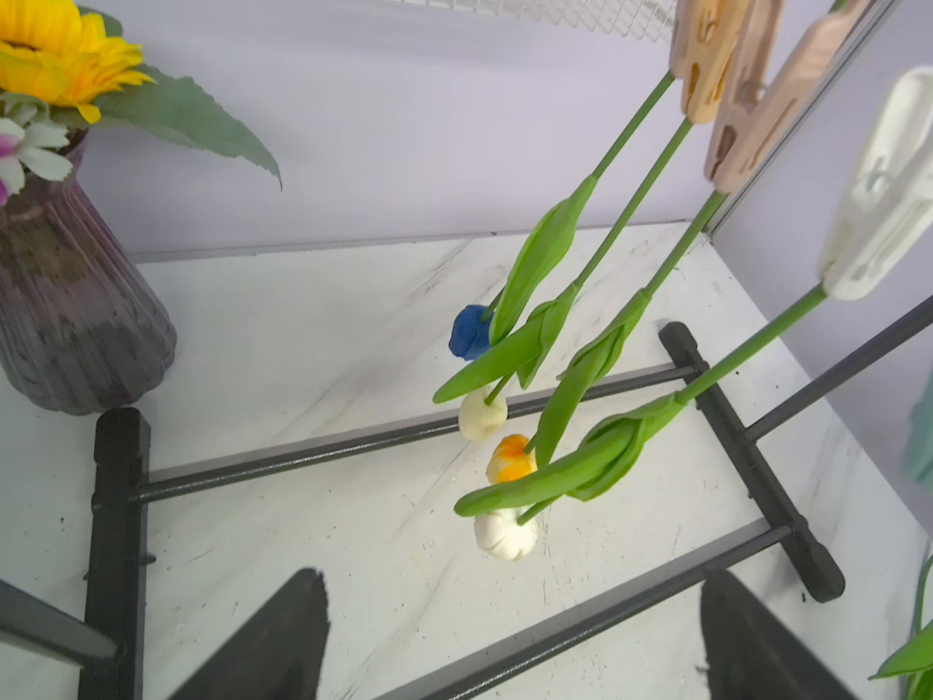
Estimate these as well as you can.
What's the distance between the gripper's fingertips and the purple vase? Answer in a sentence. From the fingertips, the distance to the purple vase comes to 14.2 in.
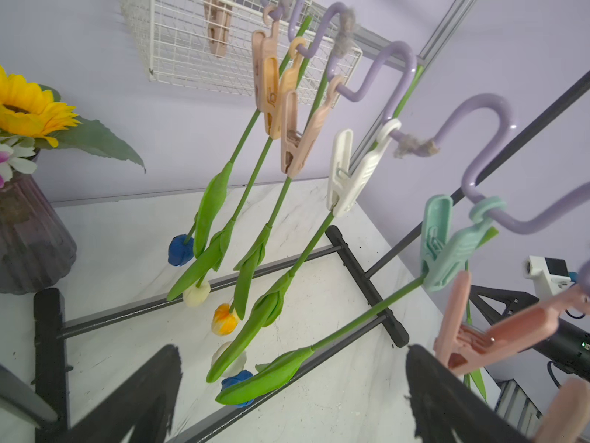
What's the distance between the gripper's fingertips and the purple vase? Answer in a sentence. From the fingertips, the distance to the purple vase comes to 15.4 in.
